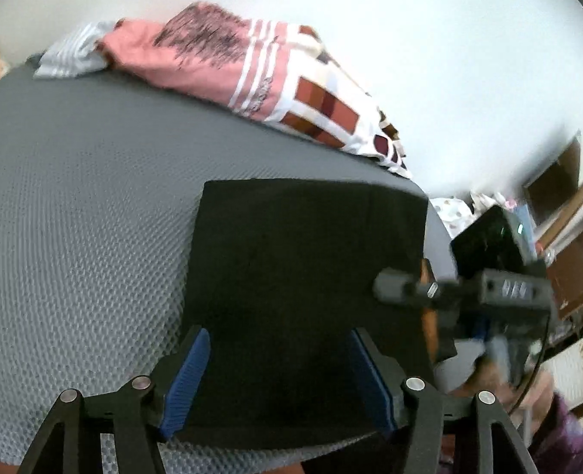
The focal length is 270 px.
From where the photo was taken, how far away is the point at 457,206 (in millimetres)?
960

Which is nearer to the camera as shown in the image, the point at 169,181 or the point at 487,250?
the point at 487,250

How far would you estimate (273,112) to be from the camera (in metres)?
0.423

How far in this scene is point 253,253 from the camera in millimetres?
202

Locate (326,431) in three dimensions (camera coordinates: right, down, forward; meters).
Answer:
(0.025, 0.123, 0.135)

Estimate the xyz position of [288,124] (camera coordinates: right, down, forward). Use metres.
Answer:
(-0.004, -0.204, 0.449)

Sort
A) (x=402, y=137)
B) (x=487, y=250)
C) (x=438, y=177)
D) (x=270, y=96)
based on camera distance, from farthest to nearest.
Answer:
(x=438, y=177) > (x=402, y=137) > (x=270, y=96) > (x=487, y=250)

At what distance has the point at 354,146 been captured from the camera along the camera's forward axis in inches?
21.84

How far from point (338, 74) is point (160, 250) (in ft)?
1.613

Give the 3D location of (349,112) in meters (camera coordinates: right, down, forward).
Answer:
(0.120, -0.256, 0.489)

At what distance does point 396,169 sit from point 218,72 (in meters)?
0.528

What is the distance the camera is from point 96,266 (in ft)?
0.539

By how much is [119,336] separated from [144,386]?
0.109 m

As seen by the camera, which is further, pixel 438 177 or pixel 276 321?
pixel 438 177

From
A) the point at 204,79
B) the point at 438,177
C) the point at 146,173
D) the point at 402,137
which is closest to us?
the point at 146,173

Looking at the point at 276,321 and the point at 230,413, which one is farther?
the point at 276,321

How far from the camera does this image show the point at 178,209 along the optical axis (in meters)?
0.243

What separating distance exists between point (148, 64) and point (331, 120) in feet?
1.125

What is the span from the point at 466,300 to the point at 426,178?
95.7 centimetres

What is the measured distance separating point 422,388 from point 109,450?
17.6 centimetres

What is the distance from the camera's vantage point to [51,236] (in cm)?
15.1

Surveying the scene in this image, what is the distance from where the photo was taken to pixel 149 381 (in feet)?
0.226

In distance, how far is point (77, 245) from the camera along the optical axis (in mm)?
162
